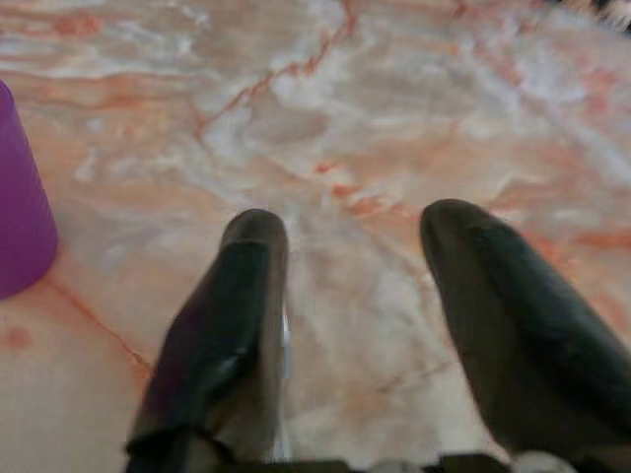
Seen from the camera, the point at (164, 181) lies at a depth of 23.9 cm.
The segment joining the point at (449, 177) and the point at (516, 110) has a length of 14.4 cm.
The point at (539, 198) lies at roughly 28.7 cm from the camera.
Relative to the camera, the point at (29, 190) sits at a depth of 16.1 cm.
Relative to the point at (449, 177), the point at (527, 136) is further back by 5.6 cm.
